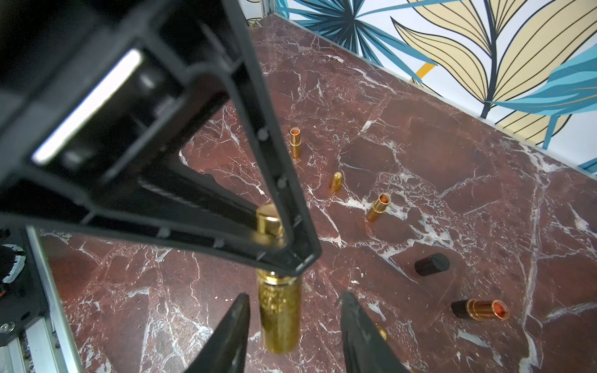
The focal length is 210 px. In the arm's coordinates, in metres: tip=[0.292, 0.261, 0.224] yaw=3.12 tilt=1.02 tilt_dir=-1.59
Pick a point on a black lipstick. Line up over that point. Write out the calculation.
Black lipstick: at (479, 310)
Spot straight below the gripper: (294, 303)
Offset right in the image ≈ 0.205 m
Offset up in the image ≈ 0.006 m (as if seen from straight overhead; perspective puts the point's pixel below the landing spot)
Image right, in the arm's axes = (cos(yaw), sin(yaw)) = (cos(3.12), sin(3.12)) = (-1.000, 0.022)
Image up, in the arm's axes = (-sin(yaw), cos(yaw)) = (-0.022, -1.000)
Move = offset right * image right + offset up * image up = 0.205 * (-1.000, 0.022) + 0.006 * (-0.022, -1.000) = (-0.205, -0.001) m
New position = tip + move = (0.292, 0.261) + (-0.205, -0.001) = (0.087, 0.260) m
Length of the move = sqrt((-0.205)^2 + (-0.001)^2) = 0.205 m
Already lined up (within 0.02 m)? 0.205 >= 0.02, so no
